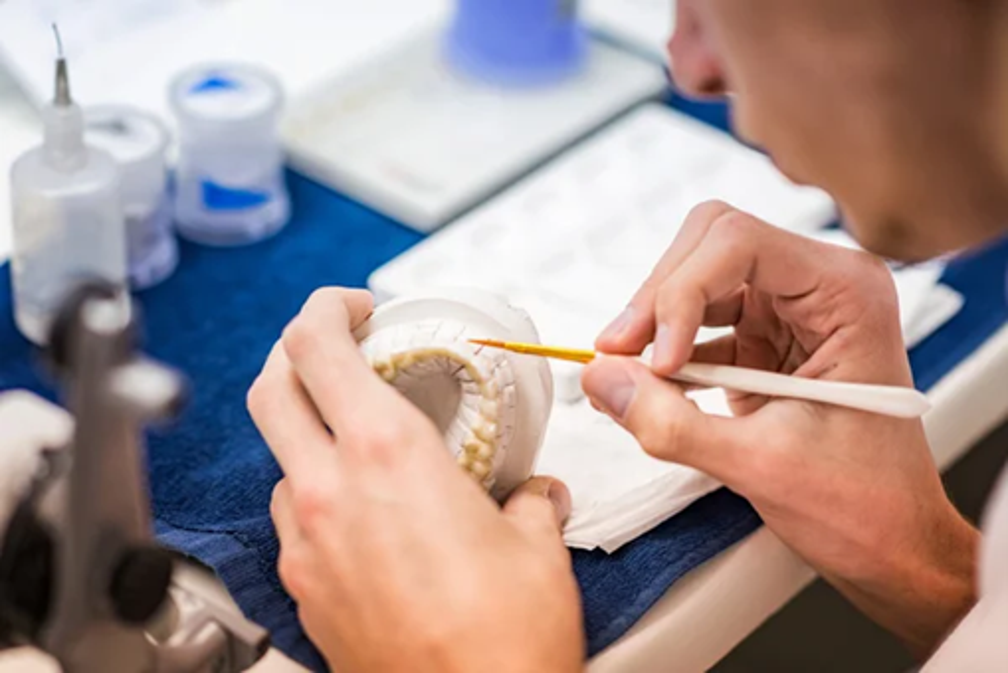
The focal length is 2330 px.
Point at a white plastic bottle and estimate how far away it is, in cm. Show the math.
Position in the image: (64, 218)
Edges: (44, 343), (62, 56)
Span in the image = √((62 − 44)² + (343 − 56)²) = 288 px
Real span ≈ 11.0 cm
Distance from the camera = focal length × real span ÷ span in the image = 2330 × 11.0 ÷ 288 = 89.0 cm
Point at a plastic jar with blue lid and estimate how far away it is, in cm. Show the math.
Position in the image: (228, 155)
Edges: (224, 64), (232, 244)
Span in the image = √((232 − 224)² + (244 − 64)²) = 180 px
Real span ≈ 7.6 cm
Distance from the camera = focal length × real span ÷ span in the image = 2330 × 7.6 ÷ 180 = 98.4 cm
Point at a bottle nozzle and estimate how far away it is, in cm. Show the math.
Position in the image: (60, 74)
Edges: (54, 24), (64, 105)
Span in the image = √((64 − 54)² + (105 − 24)²) = 82 px
Real span ≈ 3.1 cm
Distance from the camera = focal length × real span ÷ span in the image = 2330 × 3.1 ÷ 82 = 88.1 cm
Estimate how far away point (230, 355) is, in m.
0.919
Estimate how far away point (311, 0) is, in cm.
113.9
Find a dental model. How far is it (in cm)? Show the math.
Position in the image: (466, 379)
Edges: (401, 299), (535, 462)
Span in the image = √((535 − 401)² + (462 − 299)²) = 211 px
Real span ≈ 7.0 cm
Distance from the camera = focal length × real span ÷ span in the image = 2330 × 7.0 ÷ 211 = 77.3 cm
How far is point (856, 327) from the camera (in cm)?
81.3
